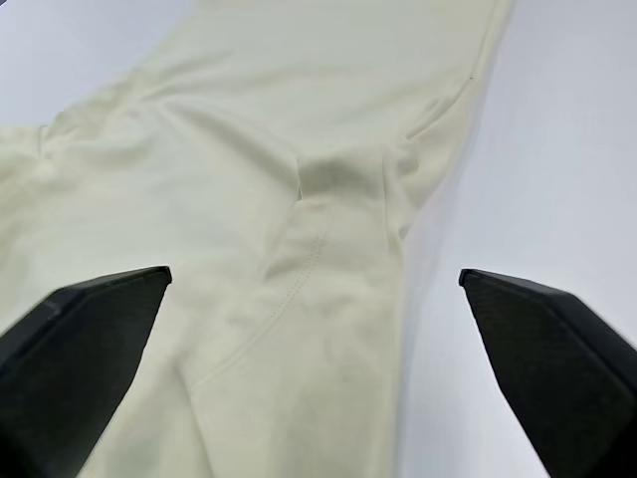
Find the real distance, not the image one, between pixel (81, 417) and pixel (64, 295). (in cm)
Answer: about 2.6 centimeters
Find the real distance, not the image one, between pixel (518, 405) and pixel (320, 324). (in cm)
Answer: about 7.9 centimeters
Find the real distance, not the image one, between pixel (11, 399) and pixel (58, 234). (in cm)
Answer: about 21.3 centimeters
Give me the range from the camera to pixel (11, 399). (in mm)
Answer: about 48 millimeters
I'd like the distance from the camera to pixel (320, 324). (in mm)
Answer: about 136 millimeters
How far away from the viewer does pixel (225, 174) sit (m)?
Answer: about 0.202 meters
